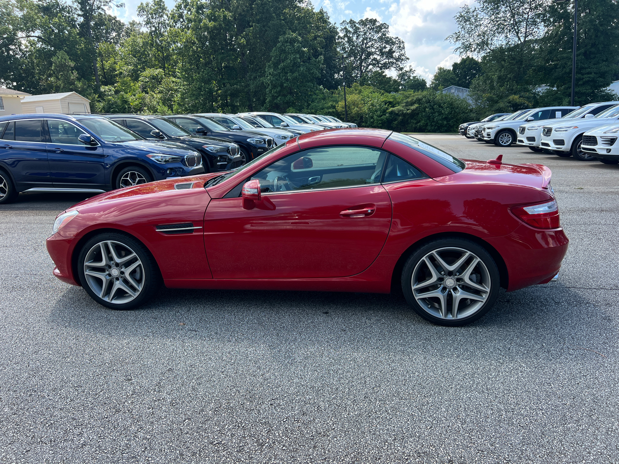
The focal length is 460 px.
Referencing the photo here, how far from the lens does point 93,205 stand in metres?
3.99

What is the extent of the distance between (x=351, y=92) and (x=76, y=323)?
56.8m

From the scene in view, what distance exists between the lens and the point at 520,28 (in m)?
45.7

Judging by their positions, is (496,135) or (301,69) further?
(301,69)

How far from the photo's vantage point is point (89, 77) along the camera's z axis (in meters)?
65.4

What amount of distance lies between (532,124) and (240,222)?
16.9 metres

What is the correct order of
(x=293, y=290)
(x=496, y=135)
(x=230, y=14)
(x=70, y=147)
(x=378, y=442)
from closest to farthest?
(x=378, y=442)
(x=293, y=290)
(x=70, y=147)
(x=496, y=135)
(x=230, y=14)

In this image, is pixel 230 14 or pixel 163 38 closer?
pixel 230 14

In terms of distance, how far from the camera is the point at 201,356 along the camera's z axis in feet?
10.5

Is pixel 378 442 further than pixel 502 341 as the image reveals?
No

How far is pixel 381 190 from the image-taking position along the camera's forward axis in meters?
3.49

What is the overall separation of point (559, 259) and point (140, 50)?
6305cm

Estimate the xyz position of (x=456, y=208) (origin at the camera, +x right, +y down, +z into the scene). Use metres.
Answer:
(1.07, -0.17, 3.33)

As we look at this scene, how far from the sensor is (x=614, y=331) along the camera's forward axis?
133 inches

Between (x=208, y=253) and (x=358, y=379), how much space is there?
5.25 ft

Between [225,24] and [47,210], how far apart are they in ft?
137

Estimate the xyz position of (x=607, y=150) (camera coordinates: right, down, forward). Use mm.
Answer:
(7681, -2111, 11805)

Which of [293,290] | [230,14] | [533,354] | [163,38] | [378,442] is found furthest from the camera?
[163,38]

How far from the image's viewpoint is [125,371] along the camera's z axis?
9.95 feet

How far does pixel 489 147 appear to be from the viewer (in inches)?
837

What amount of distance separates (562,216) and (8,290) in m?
7.34

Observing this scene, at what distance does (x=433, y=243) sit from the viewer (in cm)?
338

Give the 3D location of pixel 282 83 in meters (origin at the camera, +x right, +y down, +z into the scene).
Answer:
(-2.69, -15.06, 46.44)
